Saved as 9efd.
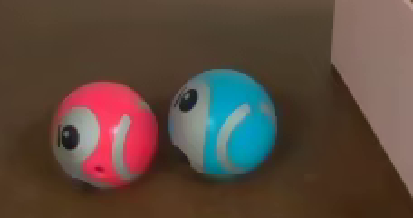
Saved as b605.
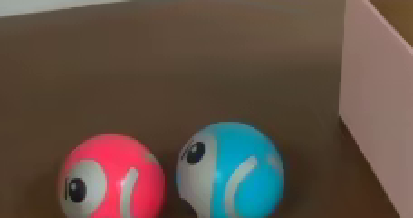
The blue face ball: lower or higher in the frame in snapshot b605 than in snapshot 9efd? lower
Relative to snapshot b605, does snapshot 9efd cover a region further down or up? down
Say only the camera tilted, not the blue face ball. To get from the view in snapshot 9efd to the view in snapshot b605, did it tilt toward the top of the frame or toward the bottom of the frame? toward the top of the frame
